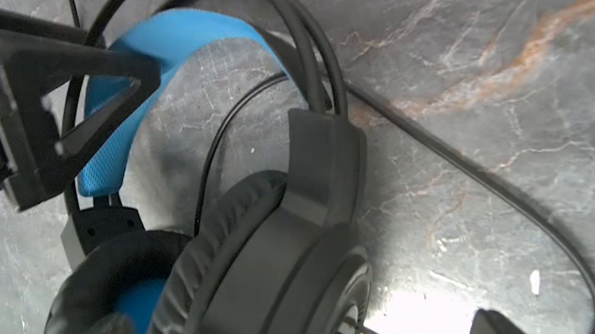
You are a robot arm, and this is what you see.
In a swap of the earcup seen at (x=96, y=275) and the headphones seen at (x=257, y=306), is the earcup seen at (x=96, y=275)'s trip across the image toward the right or left? Answer: right
Sweeping your eyes across the image from right to left, which do you reach first, the headphones seen at (x=257, y=306) or the earcup seen at (x=96, y=275)? Answer: the headphones
To put the blue strap seen at (x=175, y=32) dead centre, is aiming the camera a bit more to the right the correct fix? Answer: no
Say the blue strap seen at (x=175, y=32) is blown rightward. Does it drift toward the middle or the edge of the image? Answer: the middle
With two side-by-side cameras at this spot, which would have the bigger pixel offset between views: the blue strap seen at (x=175, y=32) or the headphones seen at (x=257, y=306)? Answer: the headphones
Suppose the blue strap seen at (x=175, y=32) were placed in the headphones seen at (x=257, y=306)'s spot. Would it appear larger in the camera image than it does now? Answer: yes
